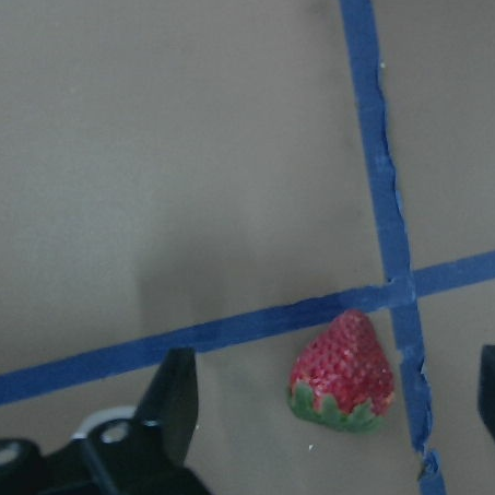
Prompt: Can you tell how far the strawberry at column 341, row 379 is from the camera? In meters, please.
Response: 0.145 m

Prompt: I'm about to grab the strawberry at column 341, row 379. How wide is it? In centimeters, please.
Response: 2.9 cm

